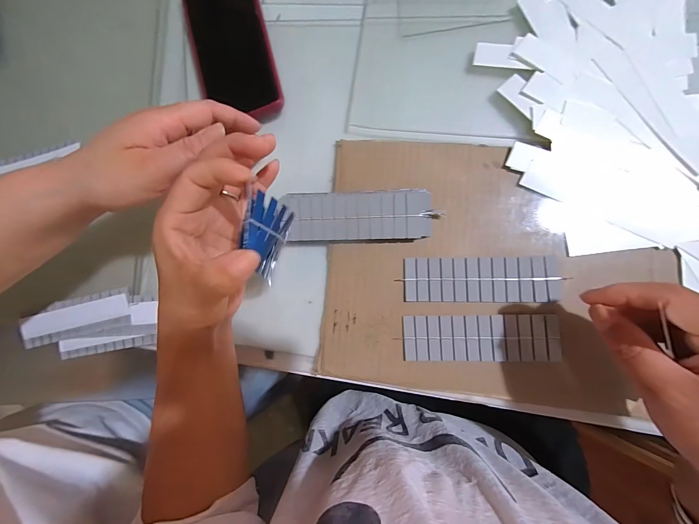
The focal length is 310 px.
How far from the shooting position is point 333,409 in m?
0.391

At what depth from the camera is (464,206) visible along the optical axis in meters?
0.278

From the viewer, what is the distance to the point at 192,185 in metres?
0.179

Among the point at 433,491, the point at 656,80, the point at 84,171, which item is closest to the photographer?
the point at 84,171

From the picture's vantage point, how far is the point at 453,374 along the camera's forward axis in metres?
0.271

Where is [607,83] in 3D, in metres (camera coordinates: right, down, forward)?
(0.218, -0.151, 0.259)

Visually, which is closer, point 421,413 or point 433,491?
point 433,491

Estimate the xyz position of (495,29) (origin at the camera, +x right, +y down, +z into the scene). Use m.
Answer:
(0.133, -0.212, 0.279)

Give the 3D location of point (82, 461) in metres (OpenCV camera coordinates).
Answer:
(-0.257, 0.192, 0.295)

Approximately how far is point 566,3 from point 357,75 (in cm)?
19.3

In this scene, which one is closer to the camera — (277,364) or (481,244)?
(481,244)

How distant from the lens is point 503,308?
0.868 feet

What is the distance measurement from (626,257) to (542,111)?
0.465 feet

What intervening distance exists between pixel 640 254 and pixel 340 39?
13.15 inches

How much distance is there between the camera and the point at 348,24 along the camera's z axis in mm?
309

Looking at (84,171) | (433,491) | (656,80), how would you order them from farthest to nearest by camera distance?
(656,80), (433,491), (84,171)

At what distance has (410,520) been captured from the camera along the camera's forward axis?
0.196 metres

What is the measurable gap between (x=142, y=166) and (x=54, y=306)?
236mm

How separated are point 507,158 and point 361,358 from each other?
0.731ft

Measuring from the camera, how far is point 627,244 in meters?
0.253

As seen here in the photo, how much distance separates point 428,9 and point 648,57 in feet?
0.632

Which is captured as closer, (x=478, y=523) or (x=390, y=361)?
(x=478, y=523)

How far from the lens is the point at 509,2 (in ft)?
0.918
